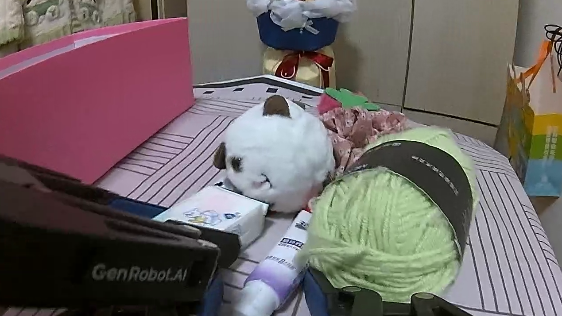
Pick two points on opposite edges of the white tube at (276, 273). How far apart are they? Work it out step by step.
True size ≈ 2.2 cm
Endpoints: (260, 261), (295, 288)
Apparent size = √((295 - 260)² + (288 - 261)²) = 44 px
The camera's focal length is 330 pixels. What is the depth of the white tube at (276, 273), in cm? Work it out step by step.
Distance from the camera = focal length × true size / apparent size = 330 × 2.2 / 44 = 16.5 cm
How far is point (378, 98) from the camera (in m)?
0.950
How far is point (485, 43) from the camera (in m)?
0.743
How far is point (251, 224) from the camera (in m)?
0.192
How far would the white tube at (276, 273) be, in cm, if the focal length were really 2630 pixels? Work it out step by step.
Distance from the camera = focal length × true size / apparent size = 2630 × 2.2 / 44 = 131.5 cm
